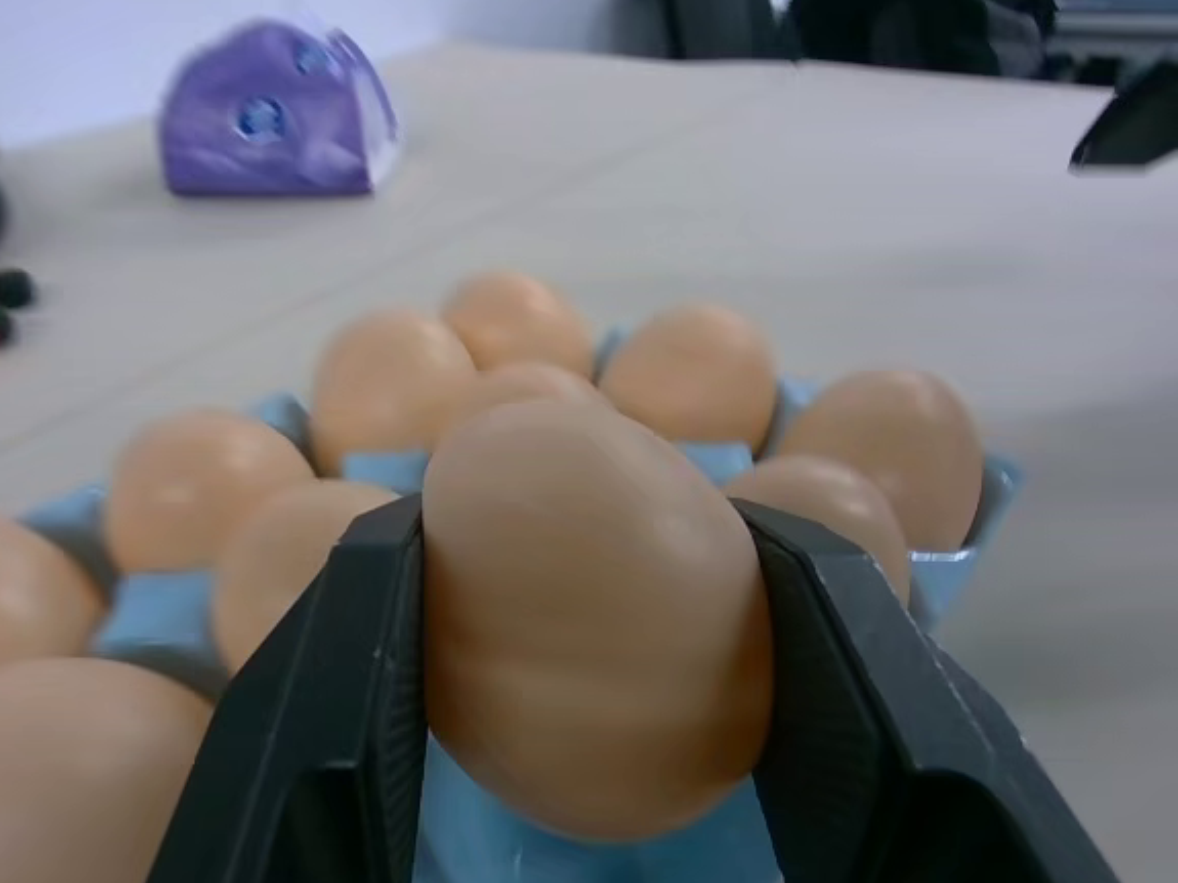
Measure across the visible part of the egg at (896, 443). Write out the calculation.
True span ≈ 3.9 cm
Opposite edges: (824, 392), (978, 501)
Span in the image = √((978 − 824)² + (501 − 392)²) = 189 px
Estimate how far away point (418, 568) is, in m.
0.082
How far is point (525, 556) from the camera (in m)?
0.078
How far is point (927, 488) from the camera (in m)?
0.142
